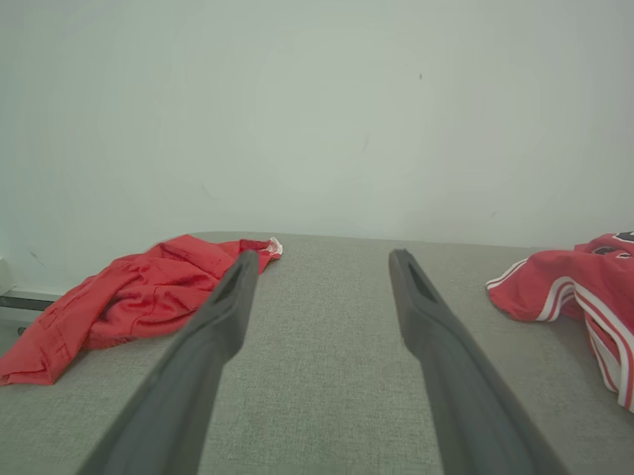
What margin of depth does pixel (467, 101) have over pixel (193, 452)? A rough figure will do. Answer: 51 cm
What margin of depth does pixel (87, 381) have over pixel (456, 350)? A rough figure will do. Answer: 19 cm
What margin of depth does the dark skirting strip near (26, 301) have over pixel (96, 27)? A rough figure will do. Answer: 20 cm
